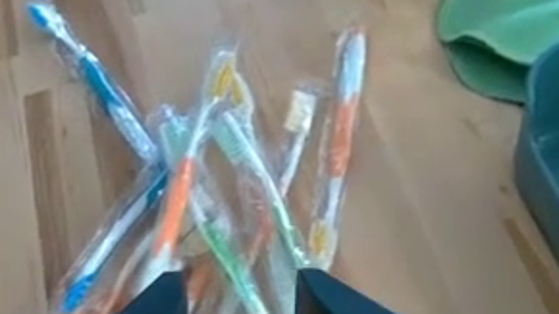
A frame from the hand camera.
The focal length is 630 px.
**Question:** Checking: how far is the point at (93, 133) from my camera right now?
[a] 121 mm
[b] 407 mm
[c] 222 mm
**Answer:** [b] 407 mm

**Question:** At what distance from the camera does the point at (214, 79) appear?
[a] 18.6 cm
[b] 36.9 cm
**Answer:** [b] 36.9 cm

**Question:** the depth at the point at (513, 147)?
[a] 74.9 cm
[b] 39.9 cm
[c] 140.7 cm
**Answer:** [b] 39.9 cm

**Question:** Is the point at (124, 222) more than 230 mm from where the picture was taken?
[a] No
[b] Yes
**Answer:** [b] Yes

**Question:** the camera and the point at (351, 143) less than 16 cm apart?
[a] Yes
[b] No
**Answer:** [b] No

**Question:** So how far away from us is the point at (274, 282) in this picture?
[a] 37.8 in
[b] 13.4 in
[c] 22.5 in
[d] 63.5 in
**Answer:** [b] 13.4 in

